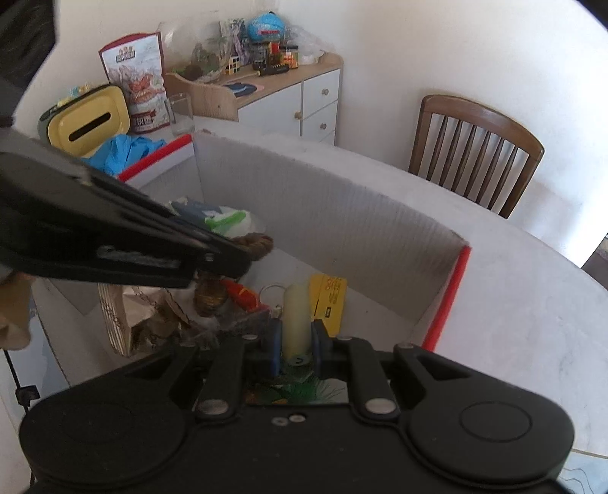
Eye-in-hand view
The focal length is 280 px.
Prompt: How far away does the spot at x=281, y=243 sit from the point where this was shot? A rough figure will do.
Response: 296 millimeters.

Prompt: whats closer to the camera the spot at x=268, y=36 or the pale yellow candle located at x=295, y=319
Response: The pale yellow candle located at x=295, y=319.

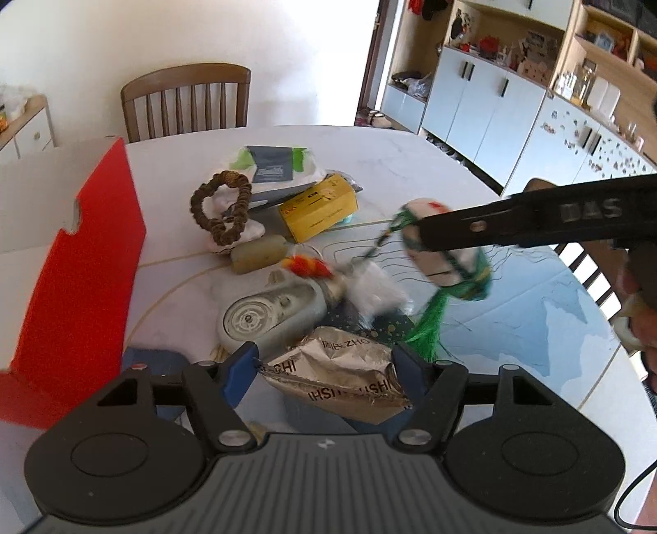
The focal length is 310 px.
Prompt: How far away does the yellow carton located at x=318, y=207 sit from the point where this was shot? A rough figure will do.
Response: 278 millimeters.

Prompt: whats closer to the camera the crumpled silver foil snack packet located at x=340, y=369 or the spot at x=476, y=40
Response: The crumpled silver foil snack packet located at x=340, y=369.

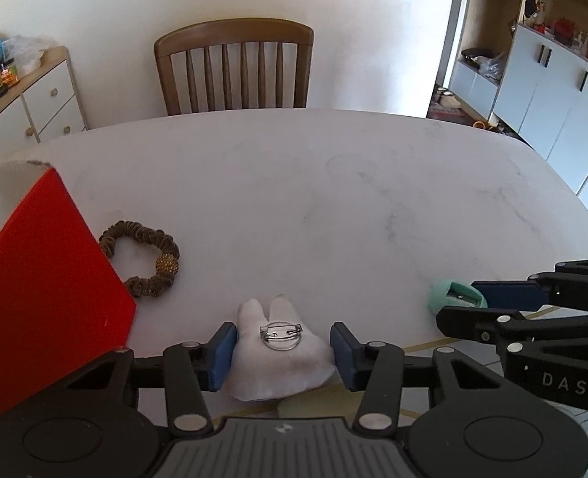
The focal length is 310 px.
Prompt: How far away does the cluttered white sideboard located at x=47, y=100 sit from the point where this was shot? A rough figure will do.
Response: 619 millimeters.

Prompt: whats closer to the camera the red box located at x=34, y=311 or the spot at x=158, y=54
Response: The red box located at x=34, y=311.

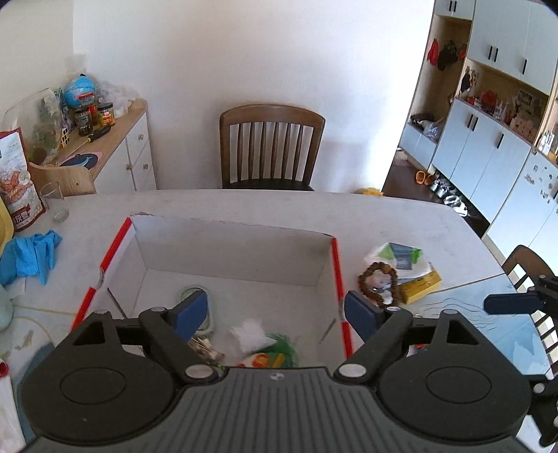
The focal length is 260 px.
Prompt: How far away does the cluttered sideboard located at x=115, y=146 sit from the point where this was shot? A rough figure will do.
Response: 650 millimeters.

Prompt: whats closer to the camera the wooden chair located at x=270, y=146 or the spot at x=356, y=364
Response: The spot at x=356, y=364.

